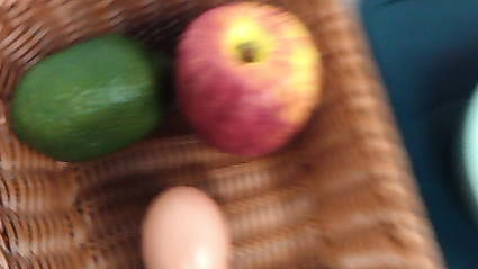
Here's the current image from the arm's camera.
Moving the basket located at x=326, y=215 toward the egg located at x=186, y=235: is that a move to the left or to the right in this view? Answer in JSON.
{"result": "left"}
To head to the apple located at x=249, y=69, should the egg move down or up in the image? Answer in JSON.
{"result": "up"}
Locate the apple first; is the basket located at x=326, y=215 on its left or right side in the image? Answer in JSON.
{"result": "right"}
